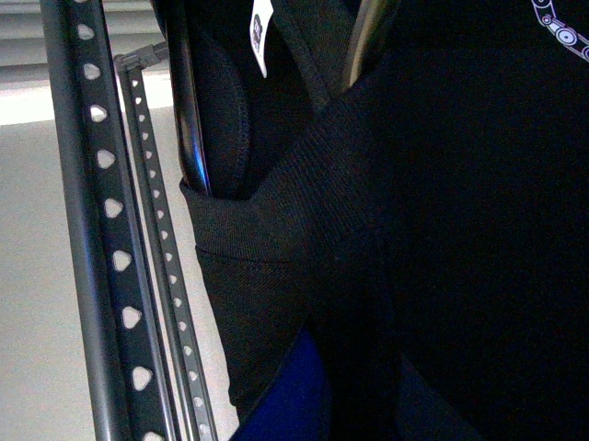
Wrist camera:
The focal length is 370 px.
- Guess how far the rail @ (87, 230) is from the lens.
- 0.317 meters
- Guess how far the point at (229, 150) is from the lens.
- 0.145 meters
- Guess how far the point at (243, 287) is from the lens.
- 0.111 meters
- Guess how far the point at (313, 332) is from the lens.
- 0.071 meters
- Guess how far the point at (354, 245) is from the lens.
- 0.068 meters
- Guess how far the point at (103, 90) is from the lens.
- 0.370 meters
